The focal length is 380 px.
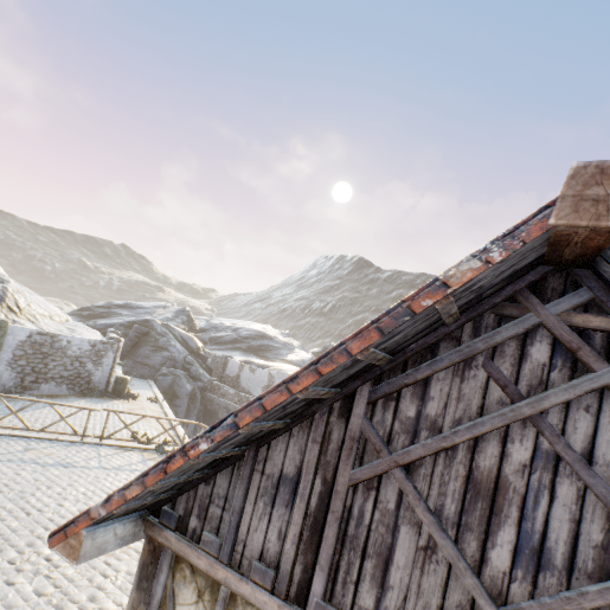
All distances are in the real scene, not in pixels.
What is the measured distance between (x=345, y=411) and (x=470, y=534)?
3.48ft

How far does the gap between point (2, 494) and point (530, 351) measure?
1125 cm

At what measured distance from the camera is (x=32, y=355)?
16981 millimetres

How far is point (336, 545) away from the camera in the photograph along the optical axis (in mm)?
2584

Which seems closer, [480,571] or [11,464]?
[480,571]

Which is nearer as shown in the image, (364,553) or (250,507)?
(364,553)

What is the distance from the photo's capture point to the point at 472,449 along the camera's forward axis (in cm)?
238

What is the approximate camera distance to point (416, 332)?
7.85ft

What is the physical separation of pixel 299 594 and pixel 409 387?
1.67 meters

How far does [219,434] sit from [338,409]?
0.89 metres

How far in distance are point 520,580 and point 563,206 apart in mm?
2054

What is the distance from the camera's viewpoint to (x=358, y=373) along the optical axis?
263 centimetres

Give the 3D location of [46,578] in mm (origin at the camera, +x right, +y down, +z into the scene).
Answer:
(-4515, 4803, 6309)

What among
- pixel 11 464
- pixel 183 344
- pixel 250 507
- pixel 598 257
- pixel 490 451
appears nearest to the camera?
pixel 598 257

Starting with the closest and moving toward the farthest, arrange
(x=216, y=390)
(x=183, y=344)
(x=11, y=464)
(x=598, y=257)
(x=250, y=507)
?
(x=598, y=257)
(x=250, y=507)
(x=11, y=464)
(x=216, y=390)
(x=183, y=344)

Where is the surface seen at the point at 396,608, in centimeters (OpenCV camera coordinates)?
(58, 194, 235)

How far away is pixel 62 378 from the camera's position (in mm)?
18303

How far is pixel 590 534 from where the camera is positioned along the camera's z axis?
205 cm

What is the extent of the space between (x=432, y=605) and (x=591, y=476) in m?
1.21

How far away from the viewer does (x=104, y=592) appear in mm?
6331

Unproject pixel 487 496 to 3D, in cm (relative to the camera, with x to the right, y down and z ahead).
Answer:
(110, 117, 229)

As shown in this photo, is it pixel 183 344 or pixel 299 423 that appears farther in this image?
pixel 183 344

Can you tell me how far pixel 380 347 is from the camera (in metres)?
2.31
